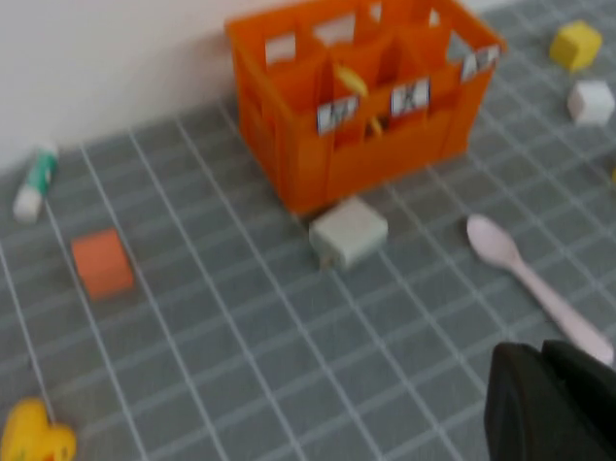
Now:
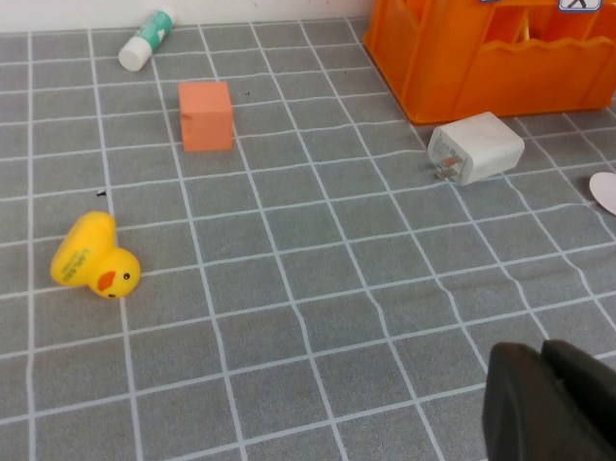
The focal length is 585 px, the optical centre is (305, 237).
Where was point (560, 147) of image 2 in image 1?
[421, 204]
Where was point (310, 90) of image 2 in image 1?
[197, 195]
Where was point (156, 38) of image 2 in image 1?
[44, 180]
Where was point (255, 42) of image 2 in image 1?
[137, 153]
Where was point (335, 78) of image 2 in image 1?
[219, 178]
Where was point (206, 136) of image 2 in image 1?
[108, 279]
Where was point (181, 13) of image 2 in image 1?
[62, 139]
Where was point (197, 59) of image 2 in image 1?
[87, 191]
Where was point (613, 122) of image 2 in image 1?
[470, 162]
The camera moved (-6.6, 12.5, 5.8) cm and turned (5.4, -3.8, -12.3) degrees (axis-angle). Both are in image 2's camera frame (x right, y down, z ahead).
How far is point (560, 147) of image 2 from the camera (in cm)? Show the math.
Match in image 1: (421, 204)
Lens distortion: small
Corrected for the turn = (421, 204) rotated by (-5.4, 3.8, 12.3) degrees = (460, 289)
Shift in y = 289 - 147 = 142 px
Pixels from centre = 289 - 237 = 52 px
Depth = (focal length * move down - pixels from centre * move ahead) / shift = (585 * 12.5 - 52 * 5.8) / 142 = (7312.5 - 301.6) / 142 = 7010.9 / 142 = 49.4 cm
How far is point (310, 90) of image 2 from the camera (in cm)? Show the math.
Match in image 1: (197, 195)
Lens distortion: small
Corrected for the turn = (197, 195) rotated by (-5.4, 3.8, 12.3) degrees = (242, 232)
Shift in y = 232 - 90 = 142 px
Pixels from centre = 232 - 237 = -5 px
Depth = (focal length * move down - pixels from centre * move ahead) / shift = (585 * 12.5 - (-5) * 5.8) / 142 = (7312.5 - (-29)) / 142 = 7341.5 / 142 = 51.7 cm
